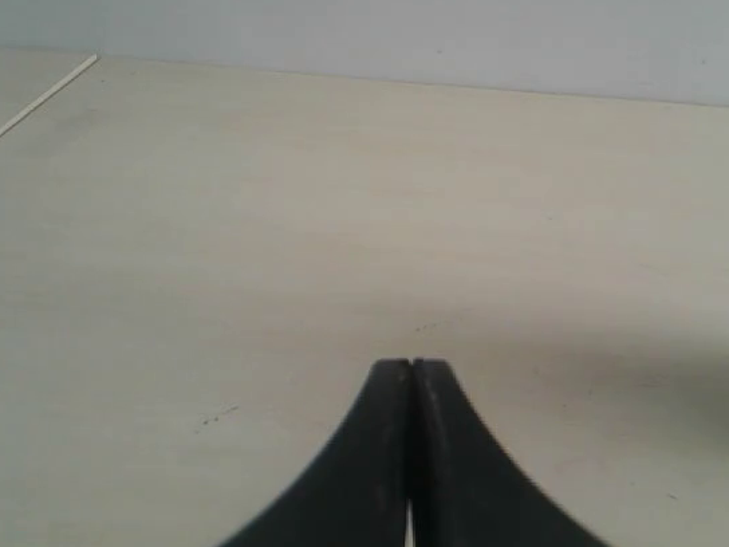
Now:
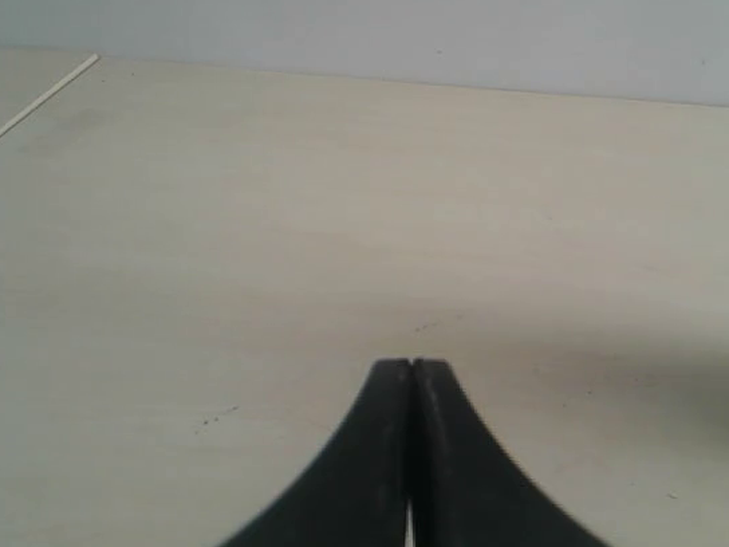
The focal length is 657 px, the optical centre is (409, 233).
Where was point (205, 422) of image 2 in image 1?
[205, 423]
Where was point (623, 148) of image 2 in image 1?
[623, 148]
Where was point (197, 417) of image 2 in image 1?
[196, 418]
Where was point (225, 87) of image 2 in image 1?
[225, 88]
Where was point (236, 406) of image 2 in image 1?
[235, 407]
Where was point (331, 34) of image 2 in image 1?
[331, 34]
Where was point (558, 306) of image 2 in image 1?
[558, 306]
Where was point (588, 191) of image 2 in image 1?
[588, 191]
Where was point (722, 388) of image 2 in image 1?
[723, 388]
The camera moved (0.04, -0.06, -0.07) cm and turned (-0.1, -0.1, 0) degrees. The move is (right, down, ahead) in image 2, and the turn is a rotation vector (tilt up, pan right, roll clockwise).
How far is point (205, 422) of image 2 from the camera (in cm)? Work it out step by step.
Match in image 1: (205, 423)
Lens distortion: small
Without the rotation = (205, 423) rotated by (0.1, 0.1, 0) degrees = (206, 422)
Disparity in x = 206 − 205 = 1 px, too small to triangulate
Depth by eye ≈ 32.2 cm
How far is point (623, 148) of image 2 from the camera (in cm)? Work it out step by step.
Match in image 1: (623, 148)
Lens distortion: small
Without the rotation = (623, 148) rotated by (0.1, 0.1, 0) degrees = (624, 147)
Disparity in x = 624 − 623 = 1 px, too small to triangulate
Depth by eye ≈ 57.6 cm
